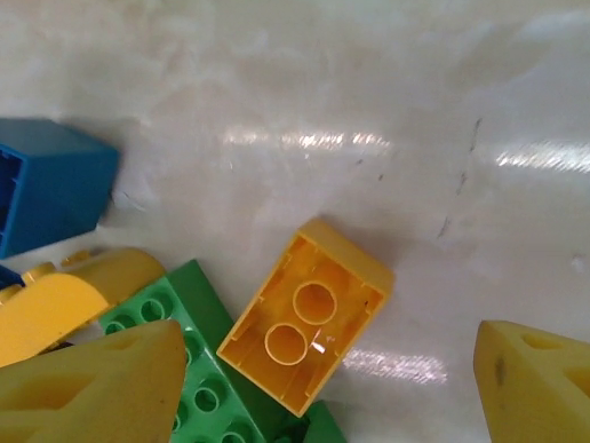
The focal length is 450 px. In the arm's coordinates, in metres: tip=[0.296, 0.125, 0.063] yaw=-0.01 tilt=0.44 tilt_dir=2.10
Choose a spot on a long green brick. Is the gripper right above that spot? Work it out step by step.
Long green brick: at (224, 409)
Where the gripper would land: (358, 287)
Offset right in the image ≈ -0.043 m
Offset up in the image ≈ -0.042 m
Image right, in the arm's axes = (cos(yaw), sin(yaw)) = (cos(-0.01), sin(-0.01)) = (1.000, -0.010)
Image up, in the arm's axes = (-sin(yaw), cos(yaw)) = (0.010, 1.000)
Move = offset right · image right + offset up · image up = -0.043 · (1.000, -0.010) + (-0.042) · (0.010, 1.000) = (-0.043, -0.042) m
New position = tip + move = (0.296, 0.125) + (-0.043, -0.042) = (0.253, 0.083) m
Distance to move = √((-0.043)² + (-0.042)²) = 0.060 m
Lined up (within 0.02 m)? 0.060 ≥ 0.02, so no
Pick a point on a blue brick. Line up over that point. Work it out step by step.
Blue brick: at (38, 176)
Where the gripper would land: (358, 287)
Offset right in the image ≈ -0.088 m
Offset up in the image ≈ 0.031 m
Image right, in the arm's axes = (cos(yaw), sin(yaw)) = (cos(-0.01), sin(-0.01)) = (1.000, -0.010)
Image up, in the arm's axes = (-sin(yaw), cos(yaw)) = (0.010, 1.000)
Move = offset right · image right + offset up · image up = -0.088 · (1.000, -0.010) + 0.031 · (0.010, 1.000) = (-0.088, 0.032) m
New position = tip + move = (0.296, 0.125) + (-0.088, 0.032) = (0.208, 0.157) m
Distance to move = √((-0.088)² + 0.032²) = 0.094 m
Lined up already (within 0.02 m)? 0.094 ≥ 0.02, so no
